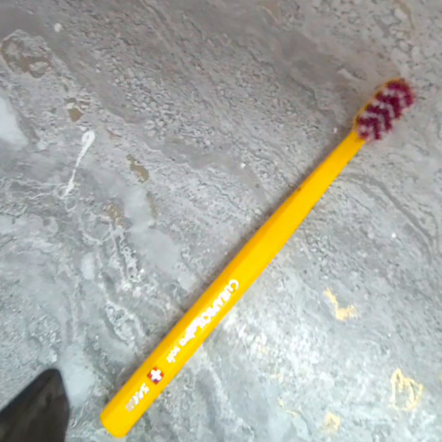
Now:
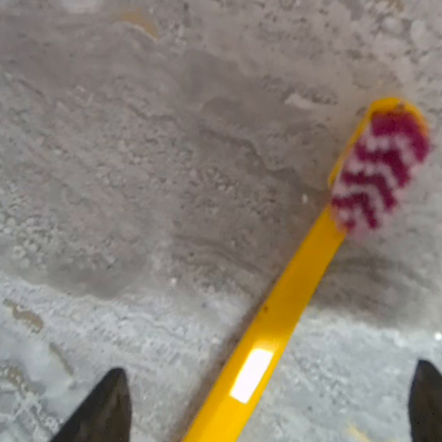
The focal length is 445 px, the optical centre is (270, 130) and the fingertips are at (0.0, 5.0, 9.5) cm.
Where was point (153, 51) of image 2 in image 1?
[273, 26]
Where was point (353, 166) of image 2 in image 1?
[373, 102]
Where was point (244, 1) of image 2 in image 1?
[329, 13]
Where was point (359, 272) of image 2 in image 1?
[356, 183]
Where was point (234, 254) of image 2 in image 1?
[285, 156]
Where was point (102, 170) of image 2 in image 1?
[221, 85]
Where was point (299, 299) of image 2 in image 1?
[318, 191]
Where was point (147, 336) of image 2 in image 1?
[214, 199]
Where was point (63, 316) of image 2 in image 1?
[164, 174]
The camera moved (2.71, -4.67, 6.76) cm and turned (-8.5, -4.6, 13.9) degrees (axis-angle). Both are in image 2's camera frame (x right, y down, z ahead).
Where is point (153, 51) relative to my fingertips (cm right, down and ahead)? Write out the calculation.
Same point in image 1: (273, 26)
Lens distortion: small
Without the rotation = (273, 26) rotated by (8.5, 4.6, -13.9) degrees = (275, -48)
Disparity in x = 275 - 153 = 122 px
Pixels from centre = 275 - 270 = 5 px
Depth = (focal length * move right - pixels from centre * move ahead) / disparity = (445 * 2.71 - 5 * 6.76) / 122 = (1205.95 - 33.8) / 122 = 1172.15 / 122 = 9.6 cm
Right of the camera = (x - centre x) * depth / focal length = (153 - 270) * 9.6 / 445 = -2.5 cm
Down from the camera = (y - centre y) * depth / focal length = (51 - 130) * 9.6 / 445 = -1.7 cm
From the fingertips = (right, down, depth) - fingertips = (-2.5, -1.7, 9.6) - (0.0, 5.0, 9.5) = (-2.5, -6.7, 0.1) cm
Is that point where the fingertips would close? no
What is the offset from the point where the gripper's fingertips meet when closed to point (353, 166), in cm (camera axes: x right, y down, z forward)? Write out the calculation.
Same point in image 1: (373, 102)
Lens distortion: small
Without the rotation = (373, 102) rotated by (8.5, 4.6, -13.9) degrees = (396, 4)
Disparity in y = 4 - 166 = -162 px
Pixels from centre = 4 - 130 = -126 px
Depth = (focal length * move down - pixels from centre * move ahead) / disparity = (445 * (-4.67) - (-126) * 6.76) / (-162) = (-2078.15 - (-851.76)) / (-162) = -1226.39 / (-162) = 7.6 cm
Right of the camera = (x - centre x) * depth / focal length = (353 - 270) * 7.6 / 445 = 1.4 cm
Down from the camera = (y - centre y) * depth / focal length = (166 - 130) * 7.6 / 445 = 0.6 cm
From the fingertips = (right, down, depth) - fingertips = (1.4, 0.6, 7.6) - (0.0, 5.0, 9.5) = (1.4, -4.4, -1.9) cm
Is that point where the fingertips would close? no
